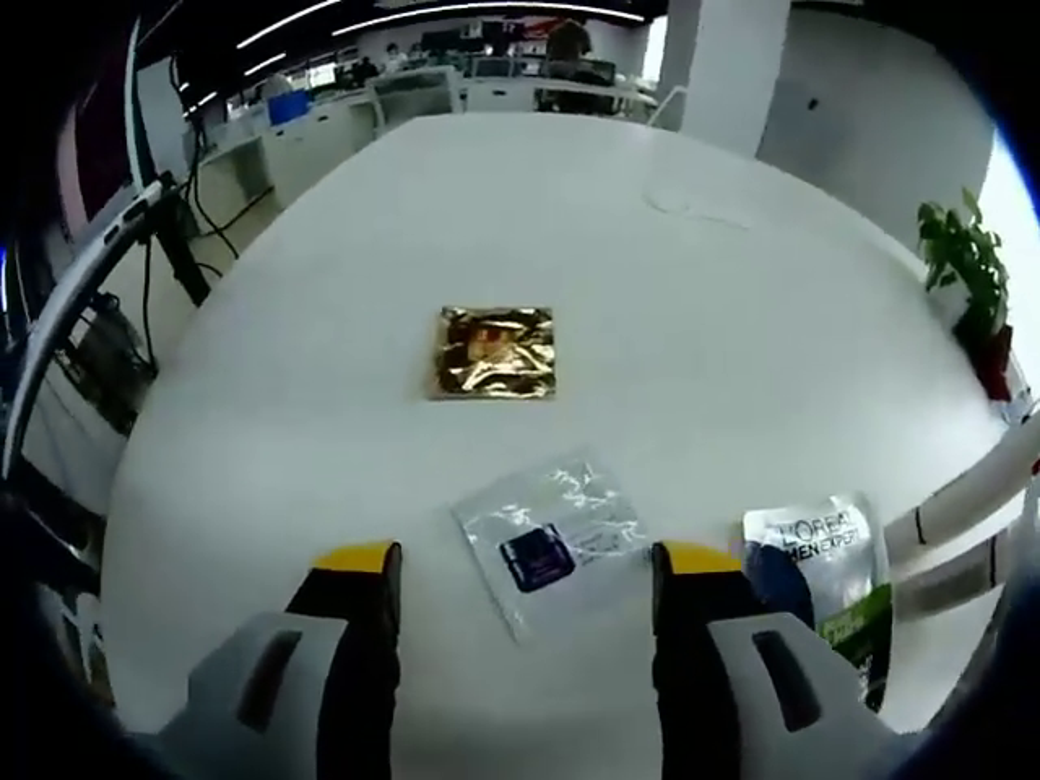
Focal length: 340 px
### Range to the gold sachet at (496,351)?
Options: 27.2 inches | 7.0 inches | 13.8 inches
7.0 inches

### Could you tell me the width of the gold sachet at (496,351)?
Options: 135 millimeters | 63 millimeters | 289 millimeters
63 millimeters

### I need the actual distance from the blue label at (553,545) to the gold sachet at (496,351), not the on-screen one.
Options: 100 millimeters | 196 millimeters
100 millimeters

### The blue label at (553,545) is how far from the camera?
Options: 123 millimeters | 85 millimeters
123 millimeters

